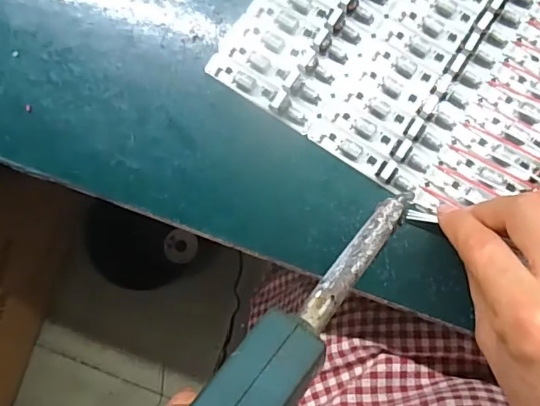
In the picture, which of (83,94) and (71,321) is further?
(71,321)

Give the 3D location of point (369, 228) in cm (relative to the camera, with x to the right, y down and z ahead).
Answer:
(4.7, 1.1, 22.8)

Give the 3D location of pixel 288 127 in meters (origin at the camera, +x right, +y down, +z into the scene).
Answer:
(0.011, -0.045, 0.293)

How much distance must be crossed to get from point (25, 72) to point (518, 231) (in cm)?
29.6

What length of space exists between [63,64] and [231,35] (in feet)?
0.347

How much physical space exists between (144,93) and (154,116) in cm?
1.6

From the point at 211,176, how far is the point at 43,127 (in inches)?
4.29

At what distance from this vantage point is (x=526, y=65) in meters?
0.278

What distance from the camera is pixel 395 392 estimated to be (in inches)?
13.91

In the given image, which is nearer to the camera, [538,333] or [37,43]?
[538,333]

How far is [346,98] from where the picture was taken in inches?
11.47

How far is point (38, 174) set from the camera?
318mm

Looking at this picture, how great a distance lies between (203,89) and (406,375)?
24.5 centimetres

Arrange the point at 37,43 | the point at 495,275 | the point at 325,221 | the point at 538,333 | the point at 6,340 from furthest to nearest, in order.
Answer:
the point at 6,340 → the point at 37,43 → the point at 325,221 → the point at 495,275 → the point at 538,333

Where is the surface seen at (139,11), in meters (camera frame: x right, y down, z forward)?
(-0.080, -0.120, 0.313)

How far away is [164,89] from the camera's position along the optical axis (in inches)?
12.07

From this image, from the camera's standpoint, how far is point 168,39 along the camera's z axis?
0.308 metres

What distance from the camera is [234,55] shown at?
0.990 ft

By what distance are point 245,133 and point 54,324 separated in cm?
87.2

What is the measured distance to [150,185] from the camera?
30.3cm

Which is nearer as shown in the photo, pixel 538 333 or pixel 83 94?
pixel 538 333

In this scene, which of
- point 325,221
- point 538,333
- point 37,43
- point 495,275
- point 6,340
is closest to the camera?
point 538,333

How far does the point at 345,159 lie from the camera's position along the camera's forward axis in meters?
0.288
